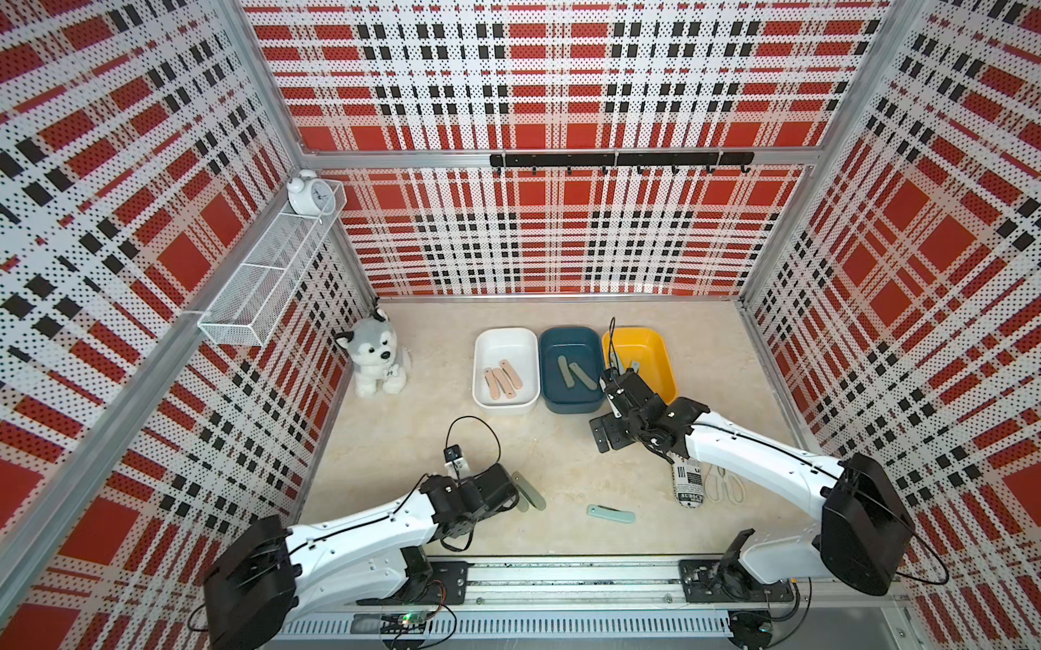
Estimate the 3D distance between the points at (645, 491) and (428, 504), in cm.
50.2
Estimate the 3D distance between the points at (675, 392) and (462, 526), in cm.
57.6
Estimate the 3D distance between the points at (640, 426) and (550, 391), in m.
0.380
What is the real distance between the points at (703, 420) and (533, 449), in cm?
45.2
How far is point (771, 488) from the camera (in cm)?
49.5
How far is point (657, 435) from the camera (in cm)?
59.5
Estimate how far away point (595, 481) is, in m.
0.873
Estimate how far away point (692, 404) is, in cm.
60.6
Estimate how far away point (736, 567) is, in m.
0.651
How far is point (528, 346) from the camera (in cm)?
108.1
